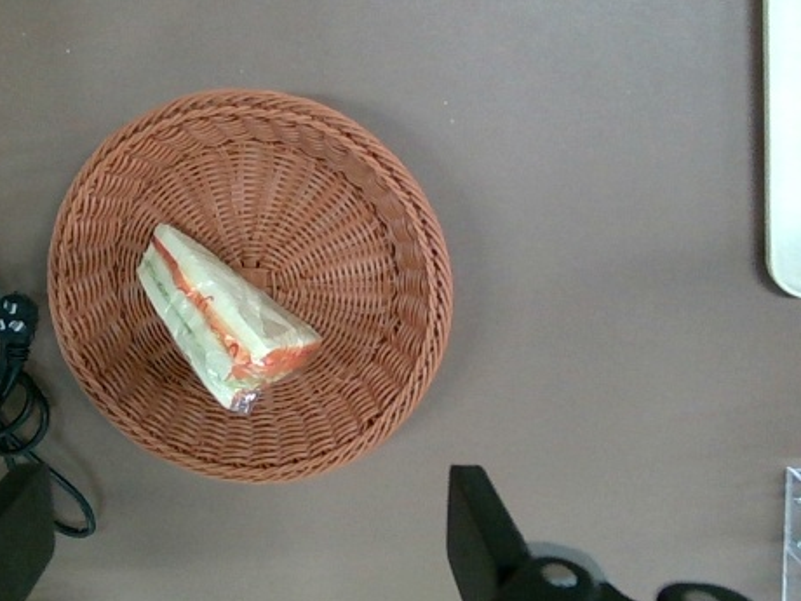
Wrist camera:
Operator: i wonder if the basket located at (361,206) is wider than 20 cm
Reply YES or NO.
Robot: YES
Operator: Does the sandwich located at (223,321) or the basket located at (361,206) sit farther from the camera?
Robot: basket
